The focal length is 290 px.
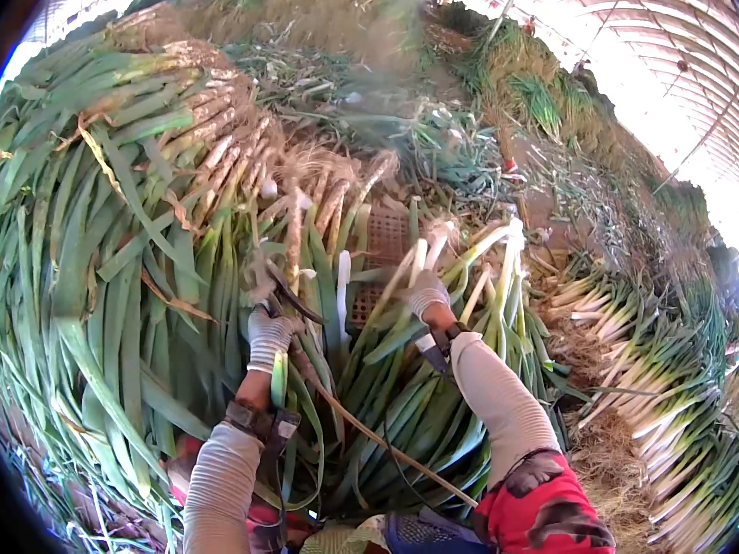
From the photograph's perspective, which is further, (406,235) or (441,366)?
(406,235)

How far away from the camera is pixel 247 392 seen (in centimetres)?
30.6

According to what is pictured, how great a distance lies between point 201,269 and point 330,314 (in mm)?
265

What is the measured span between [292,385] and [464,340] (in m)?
0.261

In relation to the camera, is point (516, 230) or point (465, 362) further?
point (516, 230)

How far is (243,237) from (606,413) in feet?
3.381

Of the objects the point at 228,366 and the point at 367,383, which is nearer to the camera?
the point at 228,366

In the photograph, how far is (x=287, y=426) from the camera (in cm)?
31.9

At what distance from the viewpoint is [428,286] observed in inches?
20.20

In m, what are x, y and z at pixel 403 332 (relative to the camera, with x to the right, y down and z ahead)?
(0.064, 0.107, 0.538)

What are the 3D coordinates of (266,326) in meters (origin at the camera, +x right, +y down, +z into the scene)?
(-0.135, 0.064, 0.351)

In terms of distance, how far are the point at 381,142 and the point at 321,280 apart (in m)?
0.957

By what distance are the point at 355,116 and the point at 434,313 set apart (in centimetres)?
124.6

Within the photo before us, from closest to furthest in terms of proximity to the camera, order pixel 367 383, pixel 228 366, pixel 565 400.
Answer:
pixel 228 366 < pixel 367 383 < pixel 565 400

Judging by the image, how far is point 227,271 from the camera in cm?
44.6

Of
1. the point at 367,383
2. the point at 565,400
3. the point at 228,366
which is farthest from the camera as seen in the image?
the point at 565,400

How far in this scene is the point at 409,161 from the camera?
4.177 feet

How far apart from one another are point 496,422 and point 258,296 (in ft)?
1.211

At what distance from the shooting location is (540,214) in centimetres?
146.9

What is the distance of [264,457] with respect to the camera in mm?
306

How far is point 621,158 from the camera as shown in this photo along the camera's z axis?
220.3 cm

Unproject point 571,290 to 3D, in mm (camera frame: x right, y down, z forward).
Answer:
(888, 71, 1029)

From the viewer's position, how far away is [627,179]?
2094 mm
